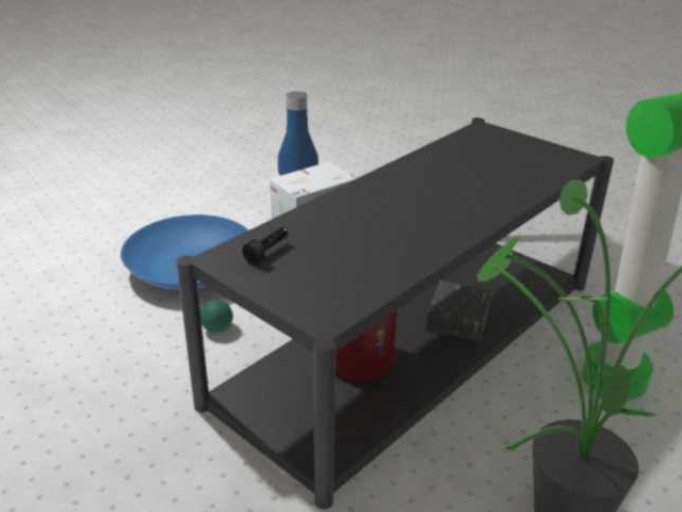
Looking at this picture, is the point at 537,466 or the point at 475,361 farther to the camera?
the point at 475,361

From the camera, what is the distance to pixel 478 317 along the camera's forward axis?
909 millimetres

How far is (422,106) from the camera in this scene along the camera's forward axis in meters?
1.643

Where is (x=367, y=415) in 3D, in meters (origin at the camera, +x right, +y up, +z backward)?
(0.028, -0.172, -0.799)

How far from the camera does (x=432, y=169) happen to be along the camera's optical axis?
0.910 meters

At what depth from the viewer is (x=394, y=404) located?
0.814 m

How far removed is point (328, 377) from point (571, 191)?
0.248 m

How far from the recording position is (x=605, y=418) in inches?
24.99

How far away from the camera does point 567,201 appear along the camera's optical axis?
0.577 m

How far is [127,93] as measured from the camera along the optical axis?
5.574 ft

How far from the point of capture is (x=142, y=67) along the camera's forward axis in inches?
73.24

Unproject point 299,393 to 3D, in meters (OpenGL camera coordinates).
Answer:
(-0.046, -0.154, -0.827)

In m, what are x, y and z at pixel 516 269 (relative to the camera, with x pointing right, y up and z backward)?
(0.247, -0.019, -1.052)

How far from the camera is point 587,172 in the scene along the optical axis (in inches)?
35.89

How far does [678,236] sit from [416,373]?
56.1 centimetres

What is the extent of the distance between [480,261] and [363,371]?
0.316 meters

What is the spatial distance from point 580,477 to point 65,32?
1987 millimetres

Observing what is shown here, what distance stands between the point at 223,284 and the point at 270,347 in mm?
245

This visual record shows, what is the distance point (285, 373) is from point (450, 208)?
0.267m
